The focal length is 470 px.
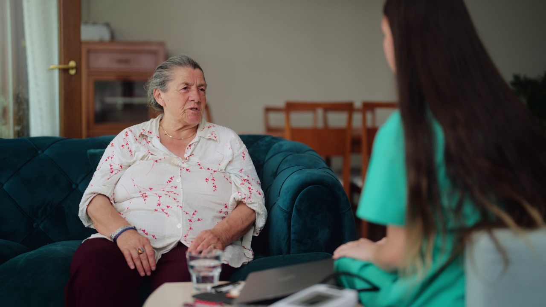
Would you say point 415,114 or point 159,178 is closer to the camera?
point 415,114

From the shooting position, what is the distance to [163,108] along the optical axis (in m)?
1.87

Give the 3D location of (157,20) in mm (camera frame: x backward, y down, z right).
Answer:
(-4578, -1308, -1140)

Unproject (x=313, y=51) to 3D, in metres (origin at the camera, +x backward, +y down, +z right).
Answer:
(-4.89, -1.07, 0.43)

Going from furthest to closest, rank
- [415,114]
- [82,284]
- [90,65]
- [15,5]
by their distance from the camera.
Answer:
[90,65] > [15,5] > [82,284] > [415,114]

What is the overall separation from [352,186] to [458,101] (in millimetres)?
3206

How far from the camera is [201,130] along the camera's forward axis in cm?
179

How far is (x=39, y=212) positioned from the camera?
6.04 feet

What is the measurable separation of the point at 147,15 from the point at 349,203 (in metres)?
3.65

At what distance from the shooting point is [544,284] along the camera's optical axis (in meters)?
0.75

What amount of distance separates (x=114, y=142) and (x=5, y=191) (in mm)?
508

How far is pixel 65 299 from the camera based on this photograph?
1.32 m

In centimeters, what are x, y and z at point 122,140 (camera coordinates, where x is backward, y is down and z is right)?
(-173, -5, -56)

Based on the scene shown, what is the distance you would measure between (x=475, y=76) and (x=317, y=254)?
0.79 m

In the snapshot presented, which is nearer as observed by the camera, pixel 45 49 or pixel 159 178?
pixel 159 178

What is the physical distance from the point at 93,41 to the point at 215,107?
133 centimetres

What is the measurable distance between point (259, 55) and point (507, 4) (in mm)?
2744

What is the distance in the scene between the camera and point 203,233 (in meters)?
1.45

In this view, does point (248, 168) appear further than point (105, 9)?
No

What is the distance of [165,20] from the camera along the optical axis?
4.59 metres

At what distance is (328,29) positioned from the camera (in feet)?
16.0

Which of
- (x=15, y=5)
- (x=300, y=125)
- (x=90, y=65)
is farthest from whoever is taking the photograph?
(x=300, y=125)

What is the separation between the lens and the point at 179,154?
5.72 feet
